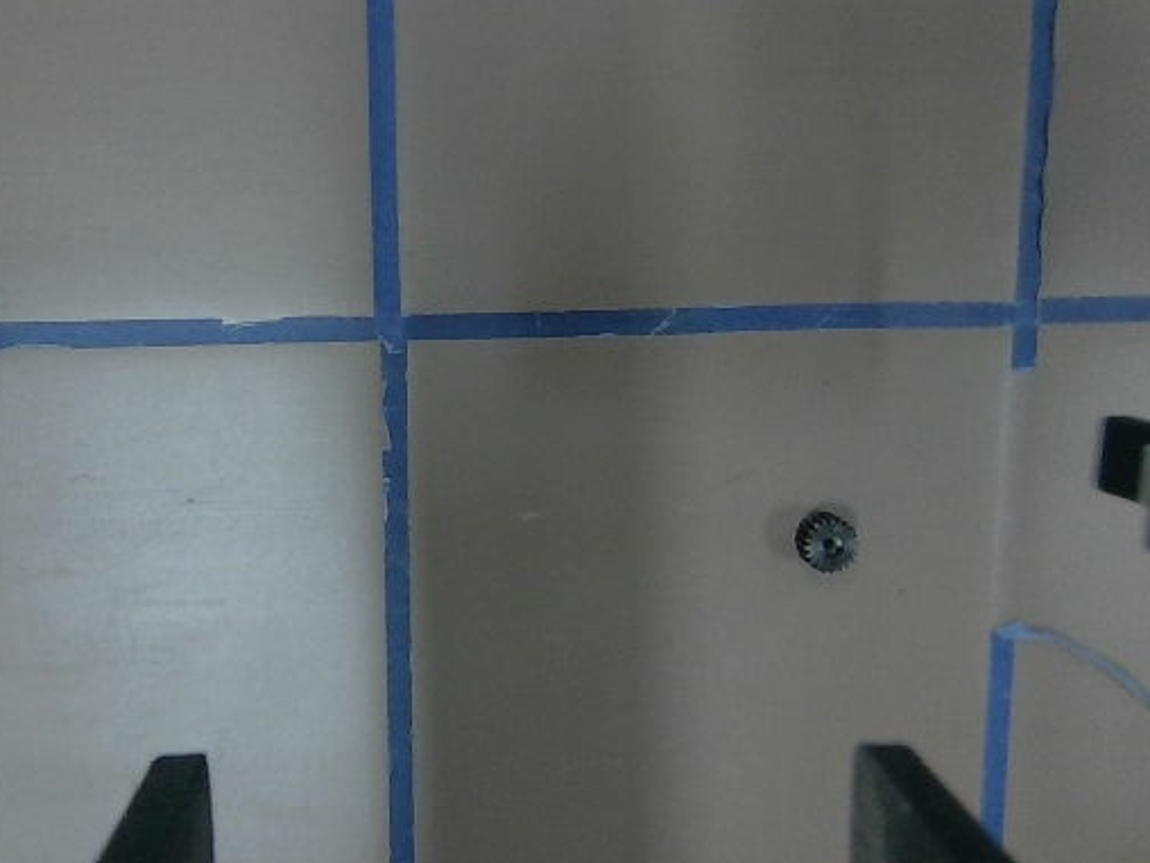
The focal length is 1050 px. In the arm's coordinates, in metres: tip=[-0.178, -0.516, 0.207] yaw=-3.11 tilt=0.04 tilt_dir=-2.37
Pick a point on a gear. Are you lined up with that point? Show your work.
Gear: pixel (827, 537)
Going straight down, the gripper lands at: (459, 490)
Offset right in the image ≈ 0.142 m
Offset up in the image ≈ -0.022 m
Image right, in the arm's axes = (cos(yaw), sin(yaw)) = (cos(-3.11), sin(-3.11)) = (-1.000, -0.032)
Image up, in the arm's axes = (-sin(yaw), cos(yaw)) = (0.032, -1.000)
Move = offset right · image right + offset up · image up = 0.142 · (-1.000, -0.032) + (-0.022) · (0.032, -1.000) = (-0.143, 0.017) m
Goal = tip + move = (-0.178, -0.516) + (-0.143, 0.017) = (-0.321, -0.499) m
Length of the move = √((-0.143)² + 0.017²) = 0.144 m
Lined up (within 0.02 m)? 0.144 ≥ 0.02, so no
